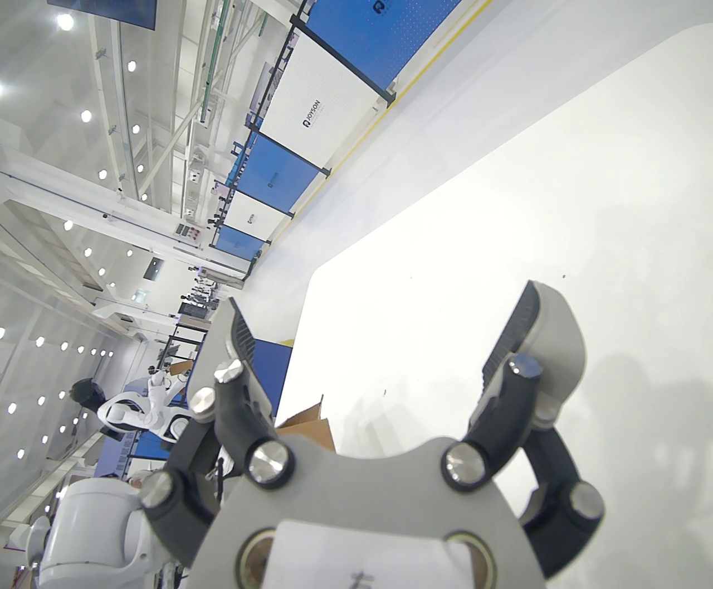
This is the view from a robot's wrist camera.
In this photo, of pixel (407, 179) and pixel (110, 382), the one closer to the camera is pixel (407, 179).
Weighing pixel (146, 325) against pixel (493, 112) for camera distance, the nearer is pixel (493, 112).
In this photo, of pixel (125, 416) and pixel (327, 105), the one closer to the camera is pixel (125, 416).
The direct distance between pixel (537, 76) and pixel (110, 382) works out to 7.67 m.
